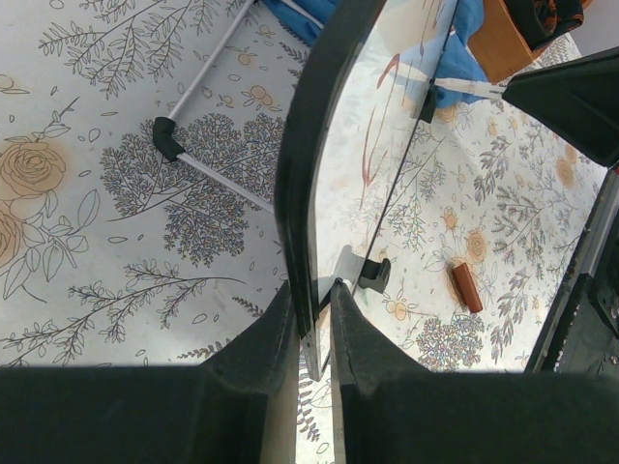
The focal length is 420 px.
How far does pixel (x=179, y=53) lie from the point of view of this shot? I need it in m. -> Approx. 0.257 m.
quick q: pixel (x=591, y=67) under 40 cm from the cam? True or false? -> True.
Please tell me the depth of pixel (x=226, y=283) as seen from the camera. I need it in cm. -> Approx. 23.9 cm.
